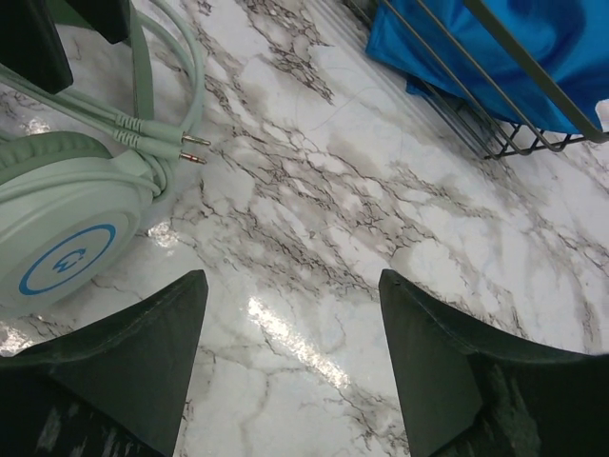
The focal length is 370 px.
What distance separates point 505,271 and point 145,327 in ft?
1.166

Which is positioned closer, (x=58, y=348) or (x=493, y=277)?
(x=58, y=348)

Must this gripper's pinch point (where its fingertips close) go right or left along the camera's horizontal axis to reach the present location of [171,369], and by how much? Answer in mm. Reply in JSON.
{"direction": "left", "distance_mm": 35}

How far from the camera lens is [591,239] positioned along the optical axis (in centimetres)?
41.3

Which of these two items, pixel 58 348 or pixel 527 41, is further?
pixel 527 41

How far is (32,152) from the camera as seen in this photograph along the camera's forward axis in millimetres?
159

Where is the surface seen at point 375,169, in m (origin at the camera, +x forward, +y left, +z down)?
(0.329, -0.060, -0.053)

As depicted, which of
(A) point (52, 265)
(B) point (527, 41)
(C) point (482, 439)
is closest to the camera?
(C) point (482, 439)

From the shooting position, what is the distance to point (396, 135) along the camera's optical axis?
344mm

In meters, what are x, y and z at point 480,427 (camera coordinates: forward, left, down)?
(0.066, -0.031, 0.035)

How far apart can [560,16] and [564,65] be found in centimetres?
3.7

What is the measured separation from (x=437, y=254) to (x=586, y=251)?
20.3 centimetres

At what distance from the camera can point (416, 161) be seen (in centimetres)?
34.7

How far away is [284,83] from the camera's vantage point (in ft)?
1.027

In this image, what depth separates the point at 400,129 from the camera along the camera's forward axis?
13.65 inches

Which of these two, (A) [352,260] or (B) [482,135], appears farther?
(B) [482,135]

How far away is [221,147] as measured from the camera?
0.934 feet

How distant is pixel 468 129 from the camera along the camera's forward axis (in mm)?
354

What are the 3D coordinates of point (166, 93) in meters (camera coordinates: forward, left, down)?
(0.277, 0.105, -0.102)

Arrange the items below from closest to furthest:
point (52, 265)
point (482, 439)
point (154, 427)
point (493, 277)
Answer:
point (482, 439) < point (154, 427) < point (52, 265) < point (493, 277)

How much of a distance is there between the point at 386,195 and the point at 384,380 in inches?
6.05

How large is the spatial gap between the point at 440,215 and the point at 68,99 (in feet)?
0.970

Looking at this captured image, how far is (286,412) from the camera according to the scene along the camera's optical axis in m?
0.267

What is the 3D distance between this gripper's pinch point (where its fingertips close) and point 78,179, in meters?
0.108

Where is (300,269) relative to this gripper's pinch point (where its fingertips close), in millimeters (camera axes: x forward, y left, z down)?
(140, -1, 11)

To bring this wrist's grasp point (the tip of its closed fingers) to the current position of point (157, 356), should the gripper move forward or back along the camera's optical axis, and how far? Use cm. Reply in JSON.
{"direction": "back", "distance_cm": 4.8}

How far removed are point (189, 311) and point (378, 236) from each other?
21.5 cm
